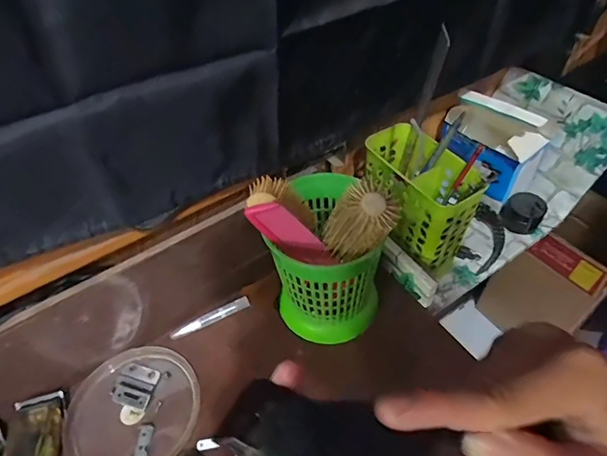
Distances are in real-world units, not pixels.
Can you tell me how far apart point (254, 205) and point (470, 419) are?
0.770 ft

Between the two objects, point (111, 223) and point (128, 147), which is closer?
point (128, 147)

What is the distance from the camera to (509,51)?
72.9cm

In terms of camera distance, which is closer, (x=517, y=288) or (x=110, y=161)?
(x=110, y=161)

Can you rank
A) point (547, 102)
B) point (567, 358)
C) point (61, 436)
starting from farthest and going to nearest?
point (547, 102), point (61, 436), point (567, 358)

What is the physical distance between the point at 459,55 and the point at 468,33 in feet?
0.18

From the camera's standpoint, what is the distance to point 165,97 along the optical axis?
287mm

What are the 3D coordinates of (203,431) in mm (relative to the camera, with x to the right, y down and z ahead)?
(-102, 206, 418)

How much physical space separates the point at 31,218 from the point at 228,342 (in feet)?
0.82

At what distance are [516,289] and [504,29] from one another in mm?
719

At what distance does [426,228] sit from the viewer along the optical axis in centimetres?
46.7

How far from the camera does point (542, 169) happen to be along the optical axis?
63.9cm

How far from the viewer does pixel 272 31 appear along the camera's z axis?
0.29 metres

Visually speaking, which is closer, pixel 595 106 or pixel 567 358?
pixel 567 358

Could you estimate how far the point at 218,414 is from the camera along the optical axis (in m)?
0.42

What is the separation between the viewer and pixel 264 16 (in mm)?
280

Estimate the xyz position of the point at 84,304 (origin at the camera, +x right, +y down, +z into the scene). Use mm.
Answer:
(-211, 74, 398)

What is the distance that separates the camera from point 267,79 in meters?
0.32

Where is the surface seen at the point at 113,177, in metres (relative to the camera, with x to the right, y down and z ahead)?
(-0.140, -0.037, 0.302)

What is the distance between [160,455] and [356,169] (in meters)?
0.42

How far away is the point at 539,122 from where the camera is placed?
520 millimetres

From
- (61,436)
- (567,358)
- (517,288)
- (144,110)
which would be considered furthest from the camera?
(517,288)

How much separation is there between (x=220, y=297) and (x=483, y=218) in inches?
15.47
